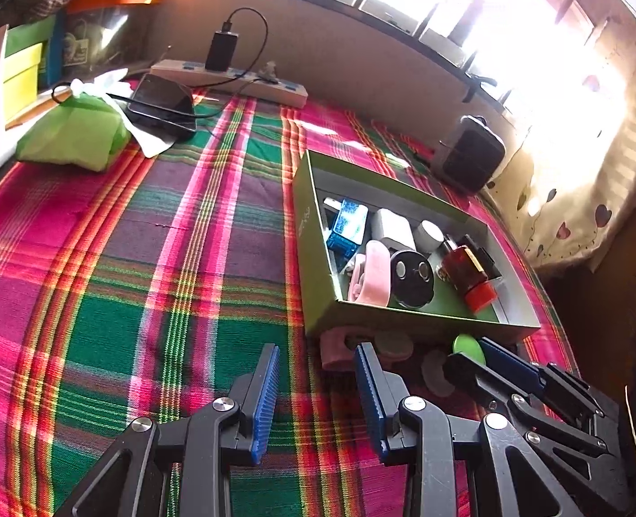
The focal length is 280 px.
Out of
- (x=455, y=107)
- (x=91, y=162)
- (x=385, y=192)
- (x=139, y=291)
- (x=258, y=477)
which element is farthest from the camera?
(x=455, y=107)

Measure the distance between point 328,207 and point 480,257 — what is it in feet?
0.58

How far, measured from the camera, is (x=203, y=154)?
0.21 m

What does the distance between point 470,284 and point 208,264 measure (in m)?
0.20

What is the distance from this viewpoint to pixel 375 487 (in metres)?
0.10

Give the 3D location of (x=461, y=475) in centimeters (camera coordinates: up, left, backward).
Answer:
(-13.4, -9.2, -11.6)

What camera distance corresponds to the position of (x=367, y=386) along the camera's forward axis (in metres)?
0.09

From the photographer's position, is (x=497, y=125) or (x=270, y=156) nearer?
(x=270, y=156)

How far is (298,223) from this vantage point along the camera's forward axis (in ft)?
0.62

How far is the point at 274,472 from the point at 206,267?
11.1cm

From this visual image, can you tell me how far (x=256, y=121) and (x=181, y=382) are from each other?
0.29m

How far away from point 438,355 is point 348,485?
0.328 ft

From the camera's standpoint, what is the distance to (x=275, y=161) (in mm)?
248

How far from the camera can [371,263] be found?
16.3 centimetres

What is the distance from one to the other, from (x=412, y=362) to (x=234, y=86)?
16.34 inches

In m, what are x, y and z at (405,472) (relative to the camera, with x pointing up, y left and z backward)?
(-0.112, -0.047, -0.109)

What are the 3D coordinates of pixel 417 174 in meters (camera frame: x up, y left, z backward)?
(0.133, -0.154, -0.397)

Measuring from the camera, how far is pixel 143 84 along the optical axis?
0.22m

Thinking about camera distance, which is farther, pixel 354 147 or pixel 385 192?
pixel 354 147

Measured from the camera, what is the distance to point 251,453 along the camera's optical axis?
0.06m

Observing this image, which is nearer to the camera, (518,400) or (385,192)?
(518,400)

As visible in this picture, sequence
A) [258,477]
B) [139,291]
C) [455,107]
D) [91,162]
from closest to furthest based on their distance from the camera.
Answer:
[258,477]
[139,291]
[91,162]
[455,107]

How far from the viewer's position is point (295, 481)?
0.299ft
